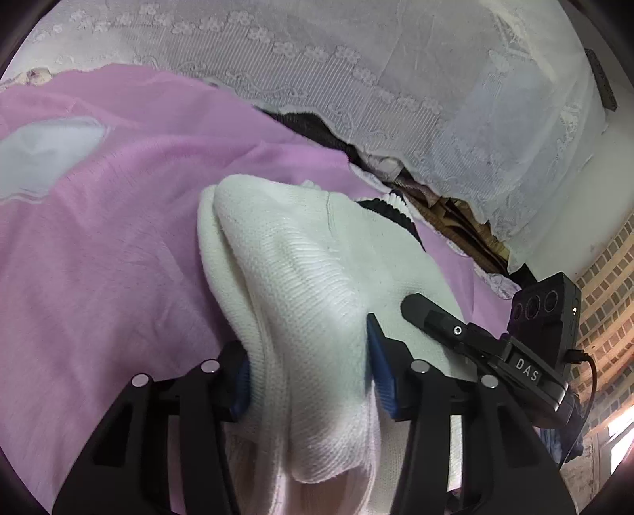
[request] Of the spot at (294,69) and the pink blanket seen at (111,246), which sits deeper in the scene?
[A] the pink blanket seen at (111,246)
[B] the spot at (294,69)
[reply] B
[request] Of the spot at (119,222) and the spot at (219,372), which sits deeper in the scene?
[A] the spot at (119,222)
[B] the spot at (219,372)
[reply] A
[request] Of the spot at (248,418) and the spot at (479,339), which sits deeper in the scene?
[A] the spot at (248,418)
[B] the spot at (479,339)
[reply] B
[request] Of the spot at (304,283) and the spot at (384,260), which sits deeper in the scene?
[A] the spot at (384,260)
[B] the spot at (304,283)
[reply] A
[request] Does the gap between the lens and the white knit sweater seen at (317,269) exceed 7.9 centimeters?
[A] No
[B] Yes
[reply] B
